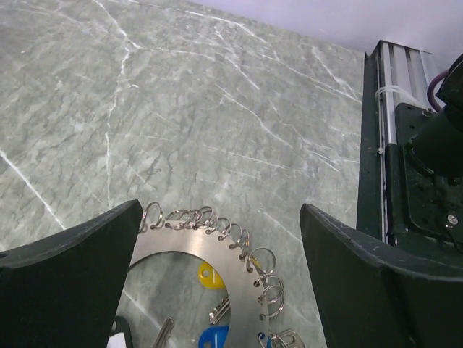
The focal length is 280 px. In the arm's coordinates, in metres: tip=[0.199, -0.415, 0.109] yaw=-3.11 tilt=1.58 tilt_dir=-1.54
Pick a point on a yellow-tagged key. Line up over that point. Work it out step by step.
Yellow-tagged key: pixel (210, 277)
Where the gripper would land: (208, 273)
Offset right in the picture: about 0.001 m
Offset up in the picture: about -0.003 m
Picture right, in the arm's axes = (cos(yaw), sin(yaw)) = (cos(-3.11), sin(-3.11)) = (-1.000, -0.032)
Picture up, in the arm's axes = (-sin(yaw), cos(yaw)) = (0.032, -1.000)
Move = offset right * picture right + offset up * picture up = 0.001 * (-1.000, -0.032) + (-0.003) * (0.032, -1.000) = (-0.001, 0.003) m
Target = tip + move = (0.199, -0.415) + (-0.001, 0.003) = (0.198, -0.412) m
Distance to move = sqrt((-0.001)^2 + 0.003^2) = 0.003 m
Lined up before the move (within 0.02 m)? 0.003 < 0.02, so yes
